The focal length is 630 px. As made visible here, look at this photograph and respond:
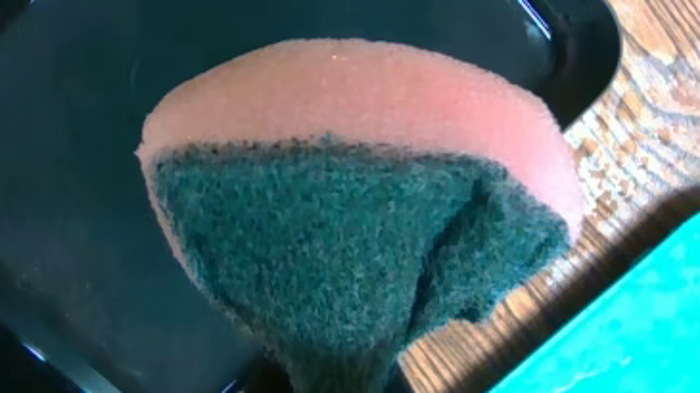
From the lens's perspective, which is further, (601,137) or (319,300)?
(601,137)

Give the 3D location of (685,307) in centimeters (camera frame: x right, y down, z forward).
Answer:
(16.0, 5.3, 30.7)

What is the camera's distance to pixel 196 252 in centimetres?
7.2

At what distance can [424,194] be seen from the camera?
2.76 inches

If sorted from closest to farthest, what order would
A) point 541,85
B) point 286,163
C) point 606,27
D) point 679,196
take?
1. point 286,163
2. point 606,27
3. point 541,85
4. point 679,196

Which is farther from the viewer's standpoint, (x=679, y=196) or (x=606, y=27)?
(x=679, y=196)

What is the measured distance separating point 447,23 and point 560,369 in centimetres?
16.9

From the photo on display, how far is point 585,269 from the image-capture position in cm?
29.9

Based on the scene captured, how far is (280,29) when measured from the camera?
25.2 cm

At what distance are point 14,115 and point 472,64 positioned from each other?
19.0cm

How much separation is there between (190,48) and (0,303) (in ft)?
0.43

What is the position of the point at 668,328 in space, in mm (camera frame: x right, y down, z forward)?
(152, 63, 308)

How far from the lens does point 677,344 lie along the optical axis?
311mm

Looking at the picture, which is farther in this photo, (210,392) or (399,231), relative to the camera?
(210,392)

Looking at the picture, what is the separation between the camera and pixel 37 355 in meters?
0.26

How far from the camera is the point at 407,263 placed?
0.234 ft

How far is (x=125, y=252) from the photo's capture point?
10.25 inches

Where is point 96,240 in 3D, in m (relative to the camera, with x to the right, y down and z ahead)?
(-0.105, 0.018, 0.258)

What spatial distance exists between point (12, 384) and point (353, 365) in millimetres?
227

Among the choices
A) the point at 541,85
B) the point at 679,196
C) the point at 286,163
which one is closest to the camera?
the point at 286,163

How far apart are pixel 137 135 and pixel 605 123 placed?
207 mm

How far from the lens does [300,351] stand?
2.81 inches

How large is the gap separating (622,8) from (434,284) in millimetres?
249
